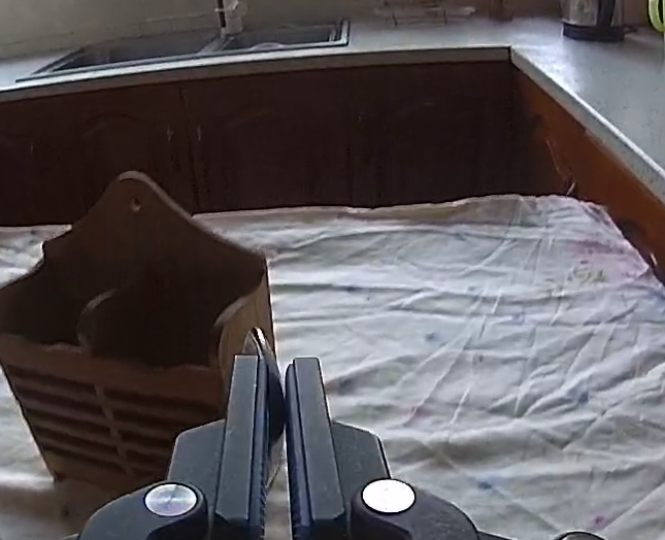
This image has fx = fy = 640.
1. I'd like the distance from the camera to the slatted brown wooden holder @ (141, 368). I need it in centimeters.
29.6 centimeters
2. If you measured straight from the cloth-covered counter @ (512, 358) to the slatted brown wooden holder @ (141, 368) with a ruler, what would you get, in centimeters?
27.6 centimeters
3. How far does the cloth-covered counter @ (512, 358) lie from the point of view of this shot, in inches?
17.9 inches
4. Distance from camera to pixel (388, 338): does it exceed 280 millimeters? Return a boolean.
true
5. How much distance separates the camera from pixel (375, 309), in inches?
20.7 inches
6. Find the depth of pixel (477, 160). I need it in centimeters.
133.7 centimeters
